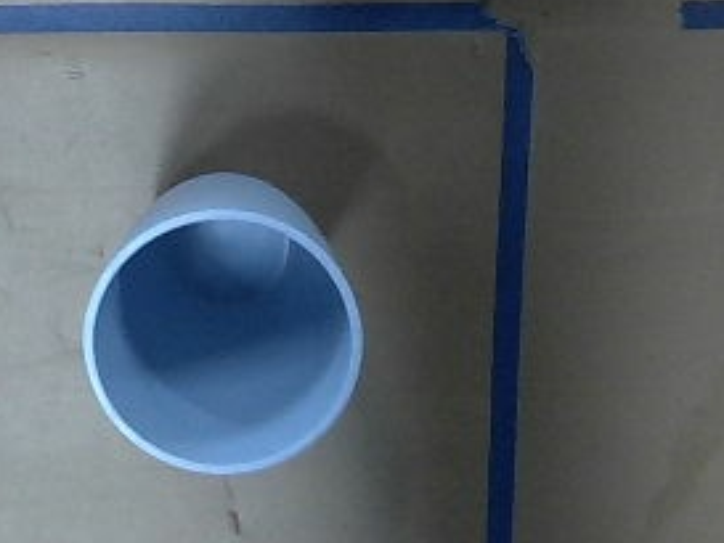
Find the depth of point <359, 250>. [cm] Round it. 45 cm
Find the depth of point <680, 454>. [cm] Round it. 49 cm
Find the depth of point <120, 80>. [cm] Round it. 42 cm
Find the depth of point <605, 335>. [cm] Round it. 47 cm
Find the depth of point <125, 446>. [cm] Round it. 47 cm
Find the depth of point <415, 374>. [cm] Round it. 47 cm
